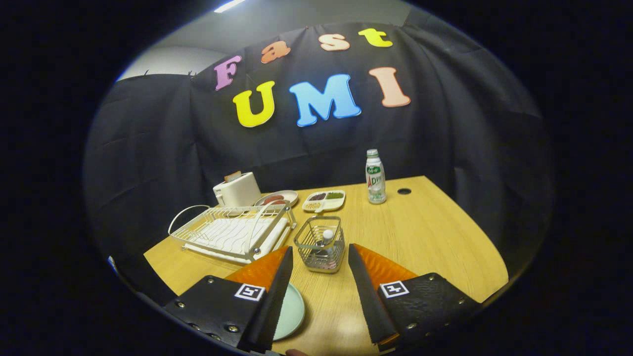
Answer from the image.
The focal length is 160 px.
Pixel (339, 121) further away than the light wooden desk located at (420, 237)? (Y/N)
=> Y
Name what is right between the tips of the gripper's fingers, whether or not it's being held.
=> A small wire basket
how far pixel (296, 276) from the light wooden desk located at (420, 237)
=> 287 millimeters
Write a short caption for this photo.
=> Robot gripper at a wooden kitchen-style table
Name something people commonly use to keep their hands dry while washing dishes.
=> Rubber gloves
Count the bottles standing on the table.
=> There is one bottle.
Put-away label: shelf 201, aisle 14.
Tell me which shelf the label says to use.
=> Shelf 201
Is pixel (296, 276) less than 200 millimeters away from where the picture was taken? (Y/N)
=> N
